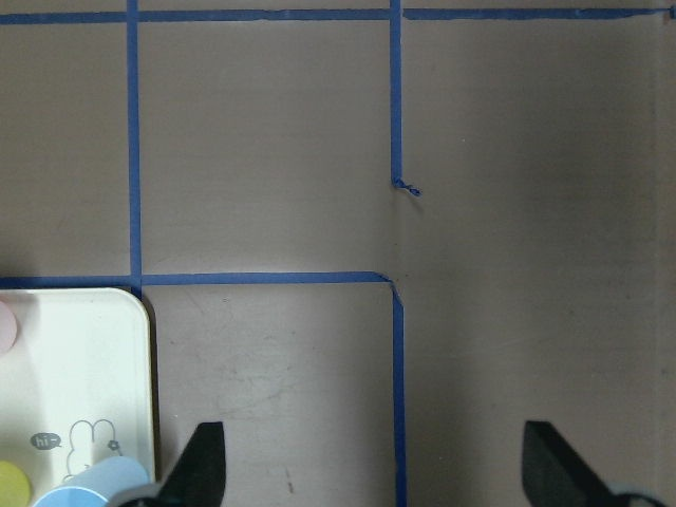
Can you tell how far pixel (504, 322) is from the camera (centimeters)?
~44.8 centimetres

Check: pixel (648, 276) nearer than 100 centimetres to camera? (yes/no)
yes

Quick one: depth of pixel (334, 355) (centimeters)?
~44.8 centimetres

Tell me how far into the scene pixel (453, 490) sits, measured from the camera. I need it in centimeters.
~45.1 centimetres

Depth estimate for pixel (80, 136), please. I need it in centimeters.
~44.4 centimetres

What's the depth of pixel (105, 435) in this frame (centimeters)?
~44.8 centimetres

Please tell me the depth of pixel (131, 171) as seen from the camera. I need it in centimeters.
~44.5 centimetres

